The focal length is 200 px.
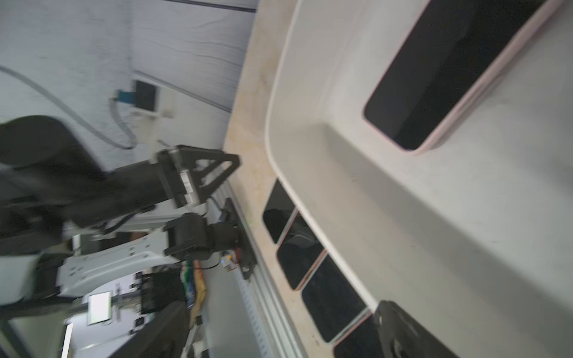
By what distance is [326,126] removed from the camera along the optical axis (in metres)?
0.263

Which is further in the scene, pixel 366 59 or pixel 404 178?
pixel 366 59

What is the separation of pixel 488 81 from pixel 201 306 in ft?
2.776

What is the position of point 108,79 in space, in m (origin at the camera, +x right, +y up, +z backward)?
(-0.374, 0.220, -0.432)

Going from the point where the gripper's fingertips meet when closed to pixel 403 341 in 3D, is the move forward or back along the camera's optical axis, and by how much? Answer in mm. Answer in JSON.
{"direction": "back", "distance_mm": 22}

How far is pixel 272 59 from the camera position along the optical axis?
14.98 inches

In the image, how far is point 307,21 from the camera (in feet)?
0.661

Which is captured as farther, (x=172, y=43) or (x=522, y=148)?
(x=172, y=43)

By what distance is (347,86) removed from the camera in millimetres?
243

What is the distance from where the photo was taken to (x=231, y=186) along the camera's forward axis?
1.769 feet

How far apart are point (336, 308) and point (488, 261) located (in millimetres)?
164

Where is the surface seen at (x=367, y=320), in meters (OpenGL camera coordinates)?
(0.093, -0.134, -0.221)

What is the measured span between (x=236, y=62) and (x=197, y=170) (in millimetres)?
396

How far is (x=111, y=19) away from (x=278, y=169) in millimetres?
460

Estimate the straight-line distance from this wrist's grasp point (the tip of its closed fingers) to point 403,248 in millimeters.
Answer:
130

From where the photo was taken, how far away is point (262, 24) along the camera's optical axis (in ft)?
1.349

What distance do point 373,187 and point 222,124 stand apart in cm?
51.2

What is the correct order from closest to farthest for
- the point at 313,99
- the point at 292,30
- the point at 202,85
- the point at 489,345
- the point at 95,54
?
1. the point at 489,345
2. the point at 292,30
3. the point at 313,99
4. the point at 95,54
5. the point at 202,85

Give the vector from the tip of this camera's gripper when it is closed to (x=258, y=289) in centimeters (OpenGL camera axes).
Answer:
(-5.0, -13.9, -31.5)

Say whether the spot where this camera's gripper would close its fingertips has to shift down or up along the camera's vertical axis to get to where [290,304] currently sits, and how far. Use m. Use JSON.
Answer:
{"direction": "down", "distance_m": 0.127}

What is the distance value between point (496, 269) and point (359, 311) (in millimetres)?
132

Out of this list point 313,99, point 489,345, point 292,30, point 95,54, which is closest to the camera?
point 489,345

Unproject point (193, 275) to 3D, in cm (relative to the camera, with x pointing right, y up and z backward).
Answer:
(-32.6, -29.2, -73.1)

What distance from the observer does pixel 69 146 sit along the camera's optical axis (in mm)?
176

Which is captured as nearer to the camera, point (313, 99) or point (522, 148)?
point (522, 148)

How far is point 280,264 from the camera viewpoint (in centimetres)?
35.2

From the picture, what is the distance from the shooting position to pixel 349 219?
7.31 inches
